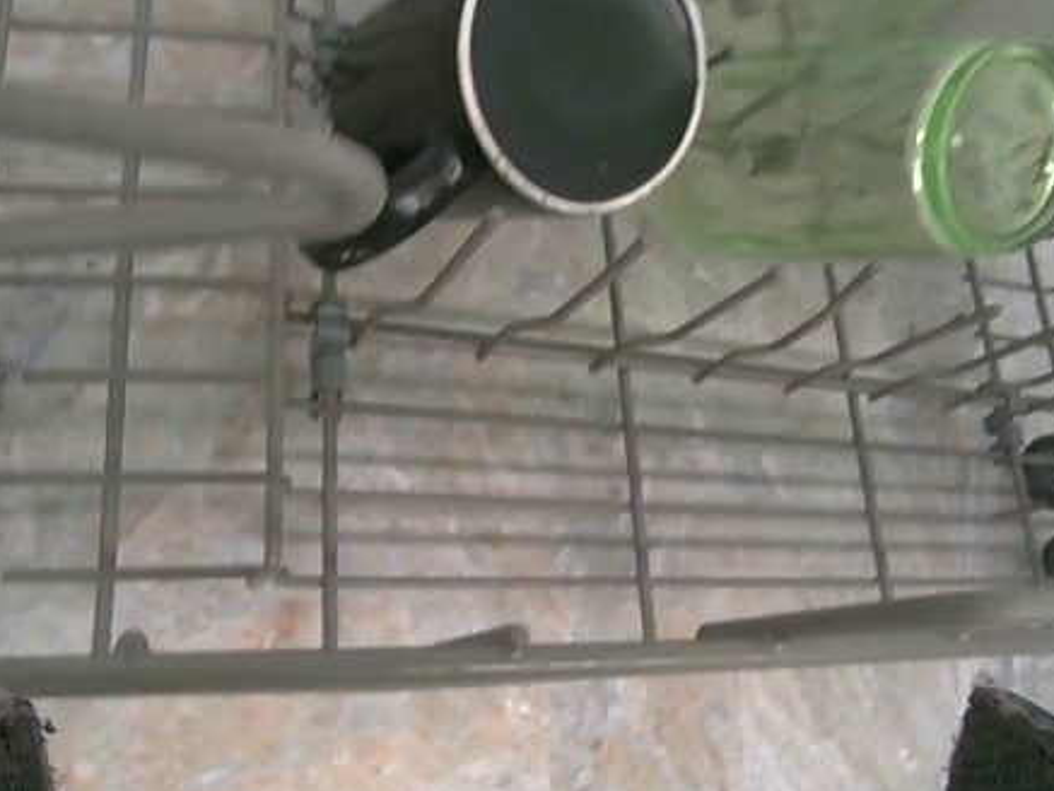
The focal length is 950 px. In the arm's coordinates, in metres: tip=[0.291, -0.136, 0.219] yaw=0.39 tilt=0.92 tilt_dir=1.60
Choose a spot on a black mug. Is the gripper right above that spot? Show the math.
Black mug: at (531, 78)
Going straight down, the gripper lands at: (198, 764)
Error right in the picture ≈ 0.050 m
Error up in the picture ≈ 0.169 m
Picture right, in the arm's axes = (cos(yaw), sin(yaw)) = (cos(0.39), sin(0.39)) = (0.925, 0.380)
Picture up, in the arm's axes = (-sin(yaw), cos(yaw)) = (-0.380, 0.925)
Move = error right × picture right + error up × picture up = 0.050 × (0.925, 0.380) + 0.169 × (-0.380, 0.925) = (-0.018, 0.175) m
Target = tip + move = (0.291, -0.136) + (-0.018, 0.175) = (0.273, 0.039) m
Length of the move = √((-0.018)² + 0.175²) = 0.176 m
Lined up (within 0.02 m)? 0.176 ≥ 0.02, so no
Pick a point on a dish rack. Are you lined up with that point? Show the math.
Dish rack: at (66, 440)
Going straight down, the gripper lands at: (198, 764)
Error right in the picture ≈ -0.049 m
Error up in the picture ≈ 0.094 m
Picture right, in the arm's axes = (cos(yaw), sin(yaw)) = (cos(0.39), sin(0.39)) = (0.925, 0.380)
Picture up, in the arm's axes = (-sin(yaw), cos(yaw)) = (-0.380, 0.925)
Move = error right × picture right + error up × picture up = -0.049 × (0.925, 0.380) + 0.094 × (-0.380, 0.925) = (-0.081, 0.068) m
Target = tip + move = (0.291, -0.136) + (-0.081, 0.068) = (0.210, -0.068) m
Length of the move = √((-0.081)² + 0.068²) = 0.106 m
Lined up (within 0.02 m)? 0.106 ≥ 0.02, so no
